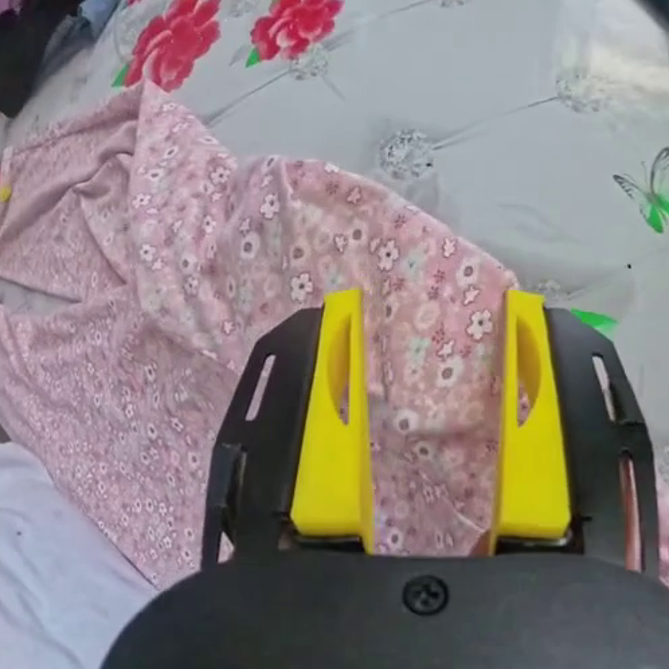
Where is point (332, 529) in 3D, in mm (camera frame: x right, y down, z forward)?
(-2, 35, 64)

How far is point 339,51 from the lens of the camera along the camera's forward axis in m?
0.213

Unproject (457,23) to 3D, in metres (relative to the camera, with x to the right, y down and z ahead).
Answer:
(0.067, -0.194, 0.178)

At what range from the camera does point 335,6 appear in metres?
0.213

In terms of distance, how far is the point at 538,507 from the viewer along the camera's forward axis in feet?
0.188

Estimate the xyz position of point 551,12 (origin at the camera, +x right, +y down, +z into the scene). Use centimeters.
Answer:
(12.2, -19.7, 15.1)

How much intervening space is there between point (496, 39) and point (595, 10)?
2.79 inches

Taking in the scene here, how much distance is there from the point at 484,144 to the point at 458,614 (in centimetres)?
20.7

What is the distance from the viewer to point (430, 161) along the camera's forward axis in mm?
192

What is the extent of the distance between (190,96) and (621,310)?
1.150 feet

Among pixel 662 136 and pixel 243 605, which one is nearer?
pixel 243 605

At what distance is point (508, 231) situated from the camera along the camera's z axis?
17.6cm

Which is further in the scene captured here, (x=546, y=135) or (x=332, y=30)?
(x=332, y=30)

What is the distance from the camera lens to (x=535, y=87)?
0.162 m

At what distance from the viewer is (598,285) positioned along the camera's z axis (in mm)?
158

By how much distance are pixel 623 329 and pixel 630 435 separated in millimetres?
125

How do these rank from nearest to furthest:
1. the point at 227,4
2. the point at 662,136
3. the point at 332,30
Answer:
the point at 662,136
the point at 332,30
the point at 227,4

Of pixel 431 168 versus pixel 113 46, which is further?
pixel 113 46

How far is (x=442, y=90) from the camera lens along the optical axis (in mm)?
186

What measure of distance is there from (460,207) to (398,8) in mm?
153

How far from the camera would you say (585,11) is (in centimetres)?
14.1

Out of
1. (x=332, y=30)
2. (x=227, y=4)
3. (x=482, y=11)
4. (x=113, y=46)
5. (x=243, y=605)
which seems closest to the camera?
(x=243, y=605)

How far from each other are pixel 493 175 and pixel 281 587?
0.199 meters
